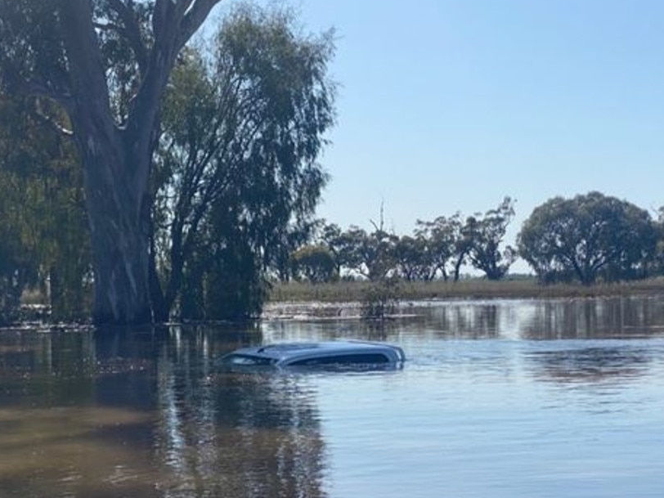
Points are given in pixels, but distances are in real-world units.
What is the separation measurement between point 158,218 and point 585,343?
2437 cm

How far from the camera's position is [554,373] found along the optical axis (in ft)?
87.5

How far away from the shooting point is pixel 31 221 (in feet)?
174

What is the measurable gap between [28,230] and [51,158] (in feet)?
9.34

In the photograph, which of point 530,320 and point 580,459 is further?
point 530,320

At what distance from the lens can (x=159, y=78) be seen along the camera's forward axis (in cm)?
4986

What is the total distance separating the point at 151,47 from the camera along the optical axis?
50.9 meters

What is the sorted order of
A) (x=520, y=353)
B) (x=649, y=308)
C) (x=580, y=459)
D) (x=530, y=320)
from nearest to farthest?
(x=580, y=459) → (x=520, y=353) → (x=530, y=320) → (x=649, y=308)

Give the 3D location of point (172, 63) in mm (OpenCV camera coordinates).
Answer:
(-5641, -6550, 50264)

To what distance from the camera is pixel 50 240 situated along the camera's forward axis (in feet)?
175

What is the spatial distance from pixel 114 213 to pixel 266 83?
377 inches

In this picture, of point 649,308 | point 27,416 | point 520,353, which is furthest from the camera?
point 649,308

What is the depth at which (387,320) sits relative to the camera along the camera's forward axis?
54370 mm

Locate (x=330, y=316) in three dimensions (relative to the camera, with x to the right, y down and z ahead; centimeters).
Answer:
(-5, 284, 6022)

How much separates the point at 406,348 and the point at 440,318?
2032 centimetres

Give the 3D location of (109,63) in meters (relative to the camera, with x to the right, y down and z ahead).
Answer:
(-8.14, -6.80, 52.21)

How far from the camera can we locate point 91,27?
156 ft

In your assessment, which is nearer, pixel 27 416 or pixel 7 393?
pixel 27 416

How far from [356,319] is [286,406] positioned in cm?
3416

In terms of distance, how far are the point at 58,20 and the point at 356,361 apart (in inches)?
881

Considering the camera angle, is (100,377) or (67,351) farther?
(67,351)

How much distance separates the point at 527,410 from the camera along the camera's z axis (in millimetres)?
20119

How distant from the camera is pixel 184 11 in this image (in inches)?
1956
